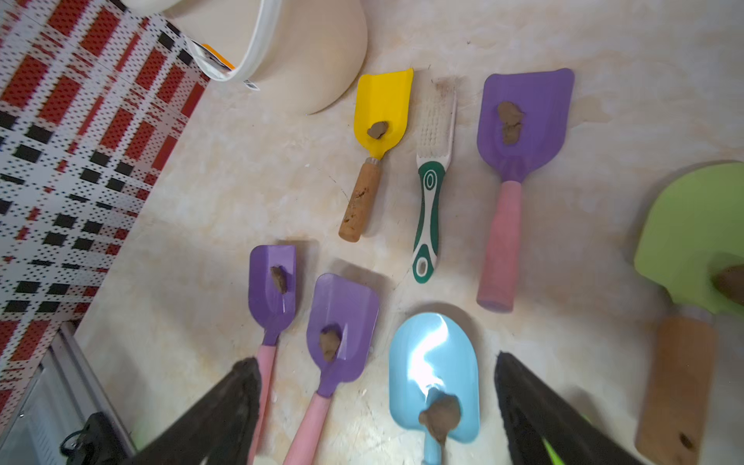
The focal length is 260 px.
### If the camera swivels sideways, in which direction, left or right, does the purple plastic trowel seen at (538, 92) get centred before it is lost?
right

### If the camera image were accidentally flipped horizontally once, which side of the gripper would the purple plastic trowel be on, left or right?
left

